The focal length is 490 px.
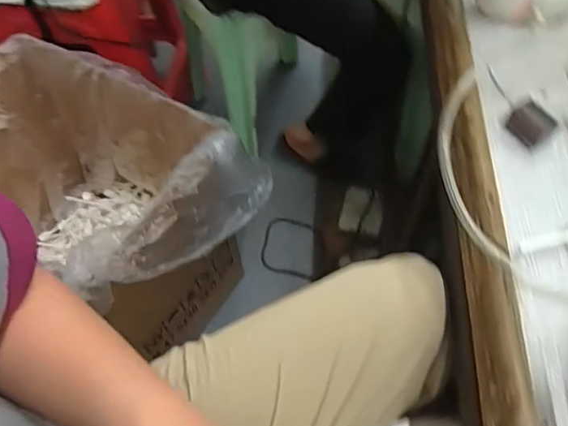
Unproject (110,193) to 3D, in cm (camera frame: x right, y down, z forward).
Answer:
(-37.7, -4.2, 110.1)

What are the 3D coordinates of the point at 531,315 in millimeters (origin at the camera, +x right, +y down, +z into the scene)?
(177, 73, 331)

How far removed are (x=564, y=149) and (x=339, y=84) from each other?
685mm

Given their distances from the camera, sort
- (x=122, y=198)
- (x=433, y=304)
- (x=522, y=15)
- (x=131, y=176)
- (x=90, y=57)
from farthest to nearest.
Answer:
(x=122, y=198)
(x=131, y=176)
(x=90, y=57)
(x=522, y=15)
(x=433, y=304)

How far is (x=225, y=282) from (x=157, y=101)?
15.35 inches

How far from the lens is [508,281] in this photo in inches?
13.22

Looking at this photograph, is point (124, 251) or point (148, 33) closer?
point (124, 251)

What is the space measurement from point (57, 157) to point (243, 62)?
0.423 metres

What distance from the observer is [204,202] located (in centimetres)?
73.5

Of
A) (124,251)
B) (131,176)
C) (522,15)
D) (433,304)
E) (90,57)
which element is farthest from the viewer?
(131,176)

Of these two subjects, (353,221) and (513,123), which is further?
(353,221)

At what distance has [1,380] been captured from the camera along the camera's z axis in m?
0.279

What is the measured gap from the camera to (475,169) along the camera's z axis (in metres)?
0.396

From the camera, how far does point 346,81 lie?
1.026 metres

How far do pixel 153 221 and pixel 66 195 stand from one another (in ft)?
1.592

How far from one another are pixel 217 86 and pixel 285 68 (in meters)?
0.287

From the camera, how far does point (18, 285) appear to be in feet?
0.905

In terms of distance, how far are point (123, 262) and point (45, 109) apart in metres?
0.507

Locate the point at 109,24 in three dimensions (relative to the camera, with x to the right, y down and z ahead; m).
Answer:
(-0.346, -0.377, 1.012)

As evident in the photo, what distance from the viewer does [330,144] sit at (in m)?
1.153

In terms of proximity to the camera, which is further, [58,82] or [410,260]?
[58,82]

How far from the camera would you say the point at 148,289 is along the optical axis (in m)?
0.896

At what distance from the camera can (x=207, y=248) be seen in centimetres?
72.3
